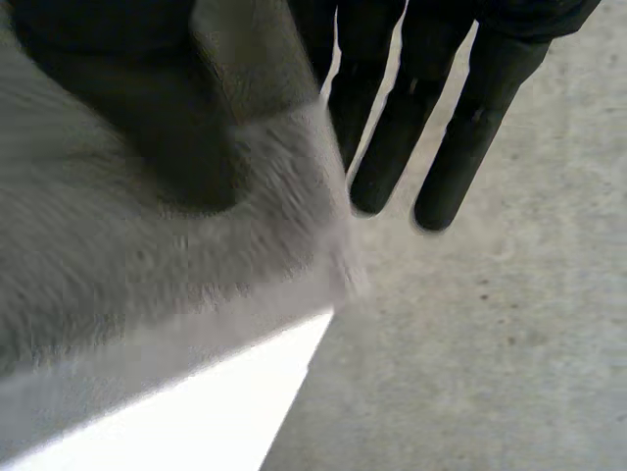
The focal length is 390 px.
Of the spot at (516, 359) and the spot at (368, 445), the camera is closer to the spot at (516, 359).
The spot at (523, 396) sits 21.9 inches from the camera.
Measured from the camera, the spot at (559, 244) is 19.2 inches away.
